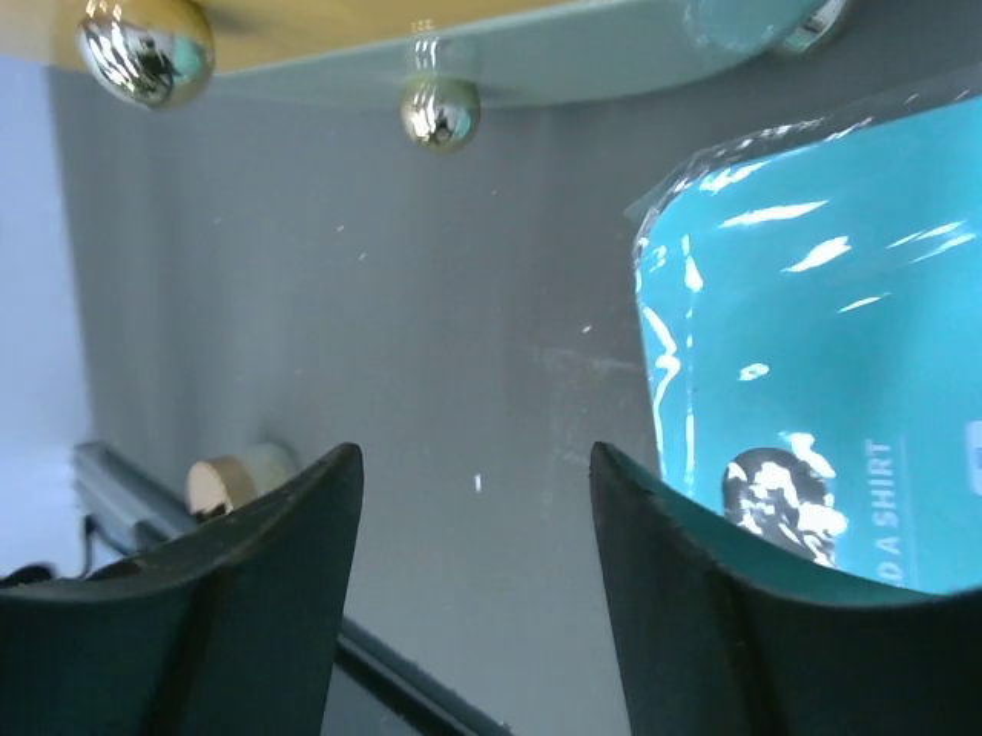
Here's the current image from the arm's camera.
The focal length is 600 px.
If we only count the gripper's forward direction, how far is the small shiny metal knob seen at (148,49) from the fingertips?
about 0.035 m

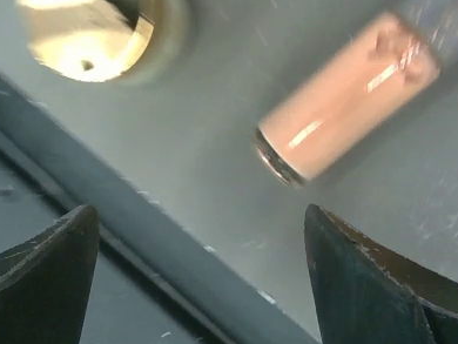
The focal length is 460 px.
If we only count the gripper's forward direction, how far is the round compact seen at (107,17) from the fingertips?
about 0.069 m

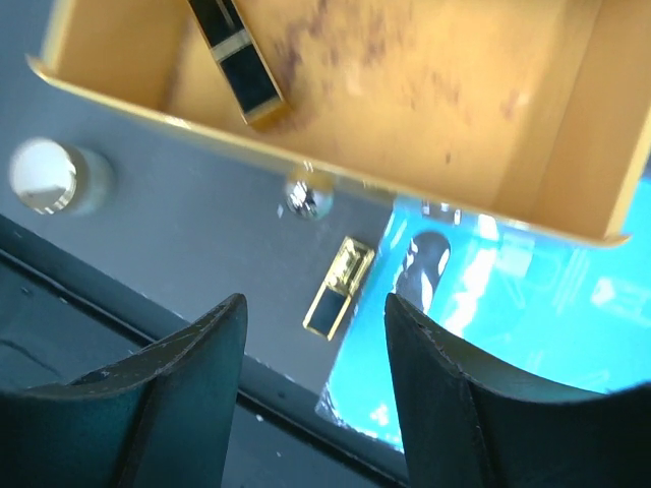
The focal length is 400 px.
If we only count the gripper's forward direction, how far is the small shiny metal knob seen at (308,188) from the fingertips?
about 0.050 m

